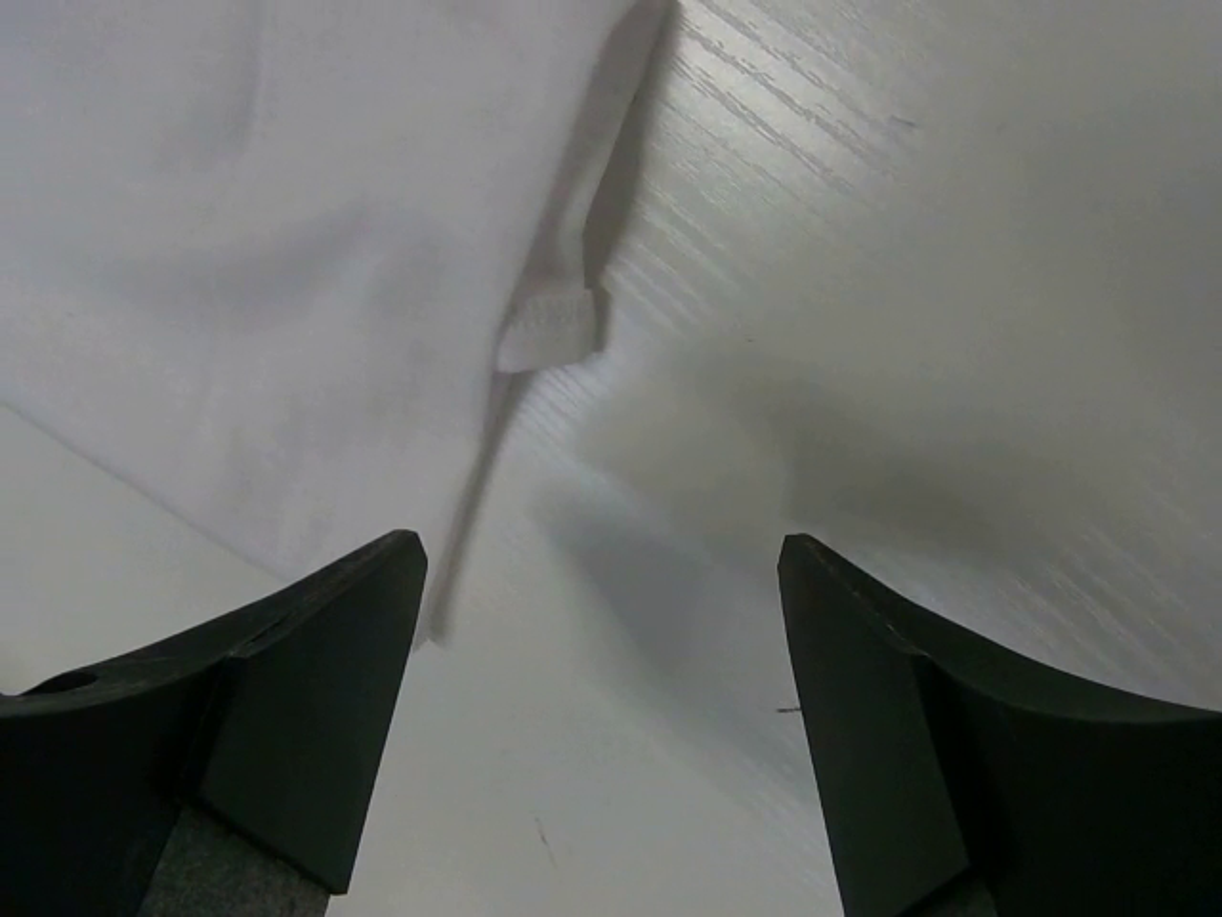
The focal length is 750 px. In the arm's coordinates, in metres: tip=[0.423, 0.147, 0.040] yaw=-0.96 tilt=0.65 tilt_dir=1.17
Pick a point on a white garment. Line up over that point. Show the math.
White garment: at (291, 218)
Spot straight below the gripper: (642, 506)
Offset right in the picture ≈ -0.091 m
Offset up in the picture ≈ 0.062 m
Picture right, in the arm's axes = (cos(yaw), sin(yaw)) = (cos(-0.96), sin(-0.96)) = (0.574, -0.819)
Picture up, in the arm's axes = (-sin(yaw), cos(yaw)) = (0.819, 0.574)
Move = offset right × picture right + offset up × picture up = -0.091 × (0.574, -0.819) + 0.062 × (0.819, 0.574) = (-0.001, 0.110) m
New position = tip + move = (0.423, 0.147) + (-0.001, 0.110) = (0.422, 0.257) m
Distance to move = √((-0.001)² + 0.110²) = 0.110 m
Lined up to begin with (within 0.02 m)? 0.110 ≥ 0.02, so no
